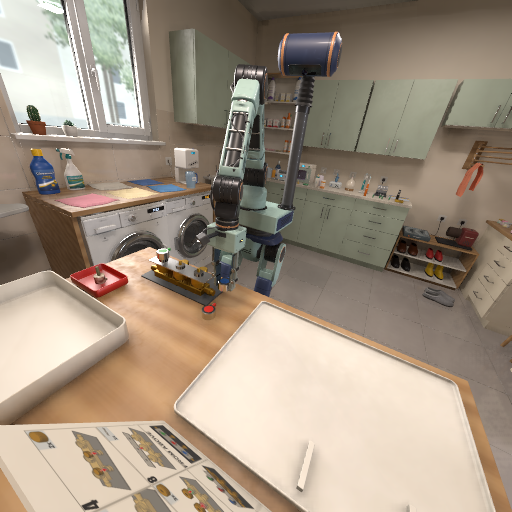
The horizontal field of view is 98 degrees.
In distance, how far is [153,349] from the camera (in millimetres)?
556

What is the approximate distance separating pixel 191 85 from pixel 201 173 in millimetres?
948

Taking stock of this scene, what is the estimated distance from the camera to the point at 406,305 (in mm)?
2259

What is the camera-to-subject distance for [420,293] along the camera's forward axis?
248.6 cm

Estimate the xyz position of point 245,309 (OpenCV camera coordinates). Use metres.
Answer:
(-0.034, 0.174, 0.720)

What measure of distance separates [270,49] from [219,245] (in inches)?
140.33

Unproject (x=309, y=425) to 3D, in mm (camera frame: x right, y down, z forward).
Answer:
(106, 335, 437)

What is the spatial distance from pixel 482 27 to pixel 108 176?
3.642 m

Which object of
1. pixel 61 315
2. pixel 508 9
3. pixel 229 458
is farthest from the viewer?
pixel 508 9

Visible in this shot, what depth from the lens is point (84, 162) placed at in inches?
66.67

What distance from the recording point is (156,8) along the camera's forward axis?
1802 millimetres

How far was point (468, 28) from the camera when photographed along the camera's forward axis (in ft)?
6.833

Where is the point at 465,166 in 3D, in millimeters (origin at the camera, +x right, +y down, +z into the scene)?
(2290, -978, 2416)

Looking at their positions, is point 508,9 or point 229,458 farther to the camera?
point 508,9

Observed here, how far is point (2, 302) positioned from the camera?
632 millimetres

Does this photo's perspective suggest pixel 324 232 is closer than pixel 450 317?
No

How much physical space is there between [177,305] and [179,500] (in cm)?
51.1

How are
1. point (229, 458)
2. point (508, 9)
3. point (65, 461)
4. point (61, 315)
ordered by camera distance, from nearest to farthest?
point (65, 461) < point (229, 458) < point (61, 315) < point (508, 9)

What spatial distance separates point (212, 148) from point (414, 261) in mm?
3082

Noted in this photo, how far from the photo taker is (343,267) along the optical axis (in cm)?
285.1

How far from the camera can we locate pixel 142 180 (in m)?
2.063

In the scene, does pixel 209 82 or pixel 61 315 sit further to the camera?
pixel 209 82

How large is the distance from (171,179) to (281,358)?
223.1 centimetres
